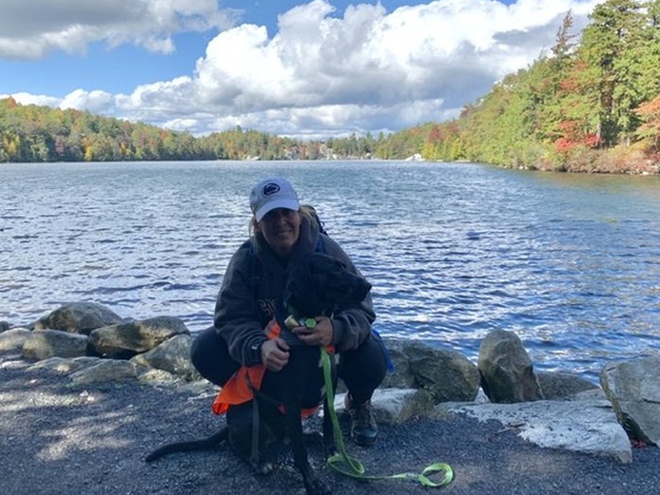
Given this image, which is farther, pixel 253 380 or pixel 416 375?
pixel 416 375

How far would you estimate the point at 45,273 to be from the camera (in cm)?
1535

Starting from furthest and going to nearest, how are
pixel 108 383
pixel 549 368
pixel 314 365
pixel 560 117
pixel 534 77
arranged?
1. pixel 534 77
2. pixel 560 117
3. pixel 549 368
4. pixel 108 383
5. pixel 314 365

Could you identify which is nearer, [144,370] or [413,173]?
[144,370]

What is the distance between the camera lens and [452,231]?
73.0 feet

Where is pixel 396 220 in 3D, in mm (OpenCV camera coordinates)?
(3062, -1232, 25821)

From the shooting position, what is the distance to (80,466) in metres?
3.95

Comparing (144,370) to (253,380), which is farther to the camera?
(144,370)

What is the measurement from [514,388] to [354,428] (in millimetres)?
2504

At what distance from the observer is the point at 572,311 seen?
11398 mm

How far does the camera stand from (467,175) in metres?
63.9

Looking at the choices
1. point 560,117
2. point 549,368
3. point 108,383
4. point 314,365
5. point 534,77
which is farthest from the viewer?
point 534,77

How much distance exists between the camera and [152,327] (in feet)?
25.9

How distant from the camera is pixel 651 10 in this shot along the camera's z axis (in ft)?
162

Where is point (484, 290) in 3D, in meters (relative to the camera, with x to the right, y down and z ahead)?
(3.64, 1.01, 13.13)

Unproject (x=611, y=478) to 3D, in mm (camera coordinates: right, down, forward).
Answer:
(1920, 1580, 3823)

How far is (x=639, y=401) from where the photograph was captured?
15.3 ft

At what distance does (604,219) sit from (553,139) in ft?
136

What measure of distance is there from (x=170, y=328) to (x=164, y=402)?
9.05 feet

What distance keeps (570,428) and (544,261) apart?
12.4 meters

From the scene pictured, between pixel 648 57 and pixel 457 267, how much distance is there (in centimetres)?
4148

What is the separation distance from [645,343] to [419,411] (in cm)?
654

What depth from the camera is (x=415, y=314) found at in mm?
11323
